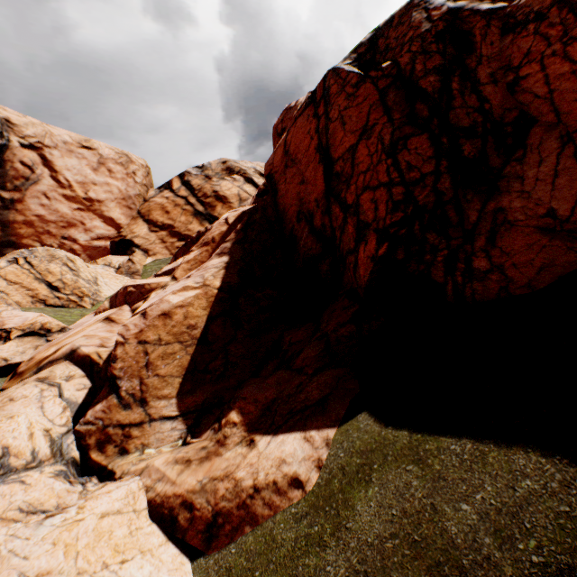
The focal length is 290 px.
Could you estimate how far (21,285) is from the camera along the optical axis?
2084 cm

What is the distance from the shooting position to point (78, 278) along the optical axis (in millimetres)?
23953

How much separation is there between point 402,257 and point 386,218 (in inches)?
58.0

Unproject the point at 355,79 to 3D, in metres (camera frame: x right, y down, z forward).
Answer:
(2.81, -8.72, 12.05)

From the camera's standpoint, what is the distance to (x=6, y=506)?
7512 millimetres

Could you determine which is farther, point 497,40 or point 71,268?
point 71,268

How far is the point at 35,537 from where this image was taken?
252 inches

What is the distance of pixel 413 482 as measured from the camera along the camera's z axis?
5.65 metres

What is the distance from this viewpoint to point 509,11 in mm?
9742

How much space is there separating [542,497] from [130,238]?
131 feet

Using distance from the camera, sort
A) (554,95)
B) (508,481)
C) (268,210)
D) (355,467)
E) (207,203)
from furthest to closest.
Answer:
(207,203), (268,210), (554,95), (355,467), (508,481)

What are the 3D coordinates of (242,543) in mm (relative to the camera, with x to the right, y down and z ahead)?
(-1041, 5824, 6598)

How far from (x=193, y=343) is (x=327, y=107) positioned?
39.7 ft

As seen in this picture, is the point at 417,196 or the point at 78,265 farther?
the point at 78,265

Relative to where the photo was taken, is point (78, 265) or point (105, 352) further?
point (78, 265)

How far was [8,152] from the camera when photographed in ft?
95.1

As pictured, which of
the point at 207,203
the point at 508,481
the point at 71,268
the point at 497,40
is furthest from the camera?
the point at 207,203

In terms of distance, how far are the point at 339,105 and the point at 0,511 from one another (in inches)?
684

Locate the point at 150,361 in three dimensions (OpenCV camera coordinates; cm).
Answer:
(-525, 275, 1095)

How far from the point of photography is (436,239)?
952 centimetres

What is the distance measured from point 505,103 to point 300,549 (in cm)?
1419

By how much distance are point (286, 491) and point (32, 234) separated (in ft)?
121

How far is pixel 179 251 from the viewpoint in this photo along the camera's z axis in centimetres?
2205
